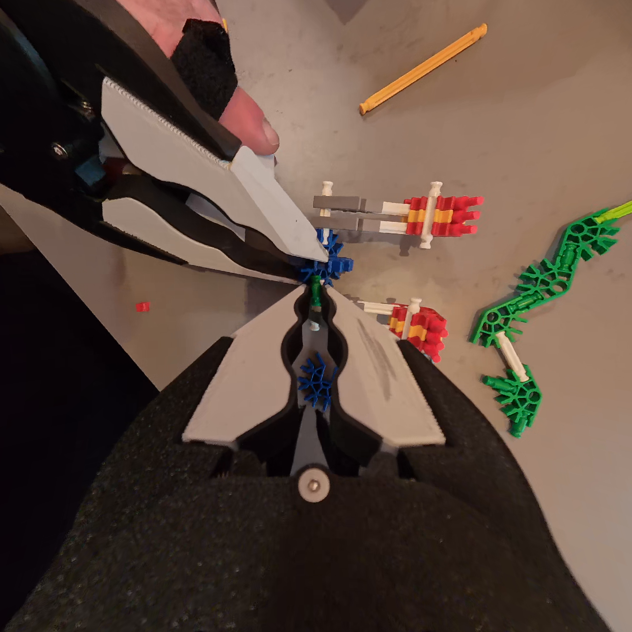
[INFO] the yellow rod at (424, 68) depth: 16.5 cm.
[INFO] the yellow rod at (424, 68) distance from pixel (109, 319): 26.9 cm.
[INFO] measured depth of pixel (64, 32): 7.3 cm.
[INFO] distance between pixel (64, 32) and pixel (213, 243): 7.5 cm.
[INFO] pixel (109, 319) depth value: 19.2 cm.
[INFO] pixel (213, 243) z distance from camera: 13.3 cm.
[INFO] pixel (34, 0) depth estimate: 6.9 cm.
